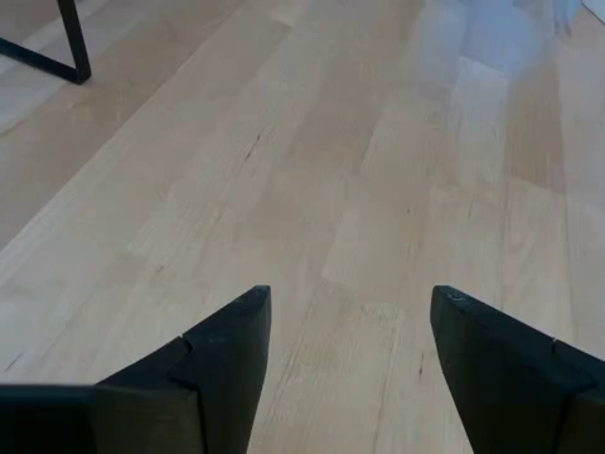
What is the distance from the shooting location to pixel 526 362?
0.210 feet

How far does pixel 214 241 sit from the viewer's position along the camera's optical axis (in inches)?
8.37

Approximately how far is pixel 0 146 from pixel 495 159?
0.315 meters

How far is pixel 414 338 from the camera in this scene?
20.4cm

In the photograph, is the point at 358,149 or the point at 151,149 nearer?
the point at 151,149

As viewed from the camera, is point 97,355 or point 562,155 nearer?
point 97,355

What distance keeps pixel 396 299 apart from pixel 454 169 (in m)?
0.117

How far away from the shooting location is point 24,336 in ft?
0.552

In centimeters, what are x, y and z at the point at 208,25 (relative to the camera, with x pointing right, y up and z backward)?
(-7.4, 15.8, -32.1)

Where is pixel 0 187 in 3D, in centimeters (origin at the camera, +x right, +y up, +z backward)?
(-15.3, 2.0, -20.5)

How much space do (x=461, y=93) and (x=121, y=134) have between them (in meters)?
0.263

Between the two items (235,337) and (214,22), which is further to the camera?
(214,22)

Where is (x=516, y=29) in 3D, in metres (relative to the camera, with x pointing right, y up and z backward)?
(0.223, 0.206, -0.425)

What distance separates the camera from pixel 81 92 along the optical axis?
25.3 cm

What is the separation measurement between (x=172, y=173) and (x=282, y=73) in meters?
0.126

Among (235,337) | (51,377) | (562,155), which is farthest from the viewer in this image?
(562,155)

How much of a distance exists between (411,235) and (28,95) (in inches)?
9.62

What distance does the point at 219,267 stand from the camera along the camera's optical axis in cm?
20.4

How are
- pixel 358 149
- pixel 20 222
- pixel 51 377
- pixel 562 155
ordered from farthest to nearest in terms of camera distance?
pixel 562 155, pixel 358 149, pixel 20 222, pixel 51 377

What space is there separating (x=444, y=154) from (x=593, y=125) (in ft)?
0.541

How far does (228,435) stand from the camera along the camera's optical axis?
0.237 ft

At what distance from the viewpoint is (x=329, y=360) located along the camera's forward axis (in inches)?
7.44

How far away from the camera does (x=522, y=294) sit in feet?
0.765
